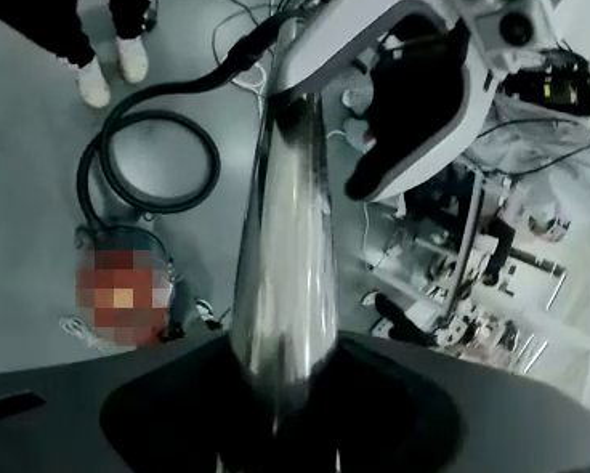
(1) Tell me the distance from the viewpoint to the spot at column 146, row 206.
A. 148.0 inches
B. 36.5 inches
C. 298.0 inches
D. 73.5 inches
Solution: B.
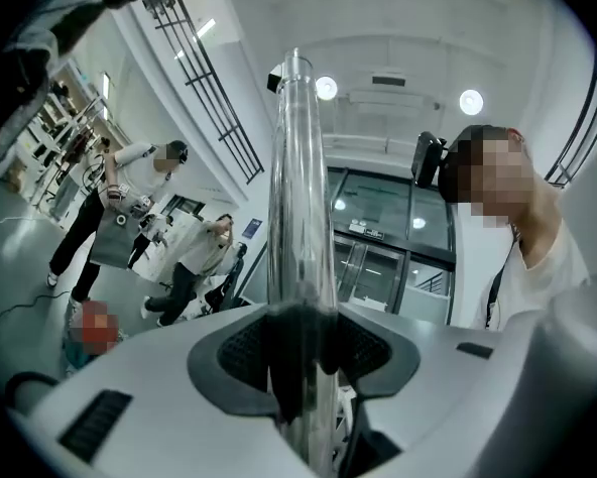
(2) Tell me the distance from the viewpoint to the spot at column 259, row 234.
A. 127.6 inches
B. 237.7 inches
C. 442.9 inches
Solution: A.
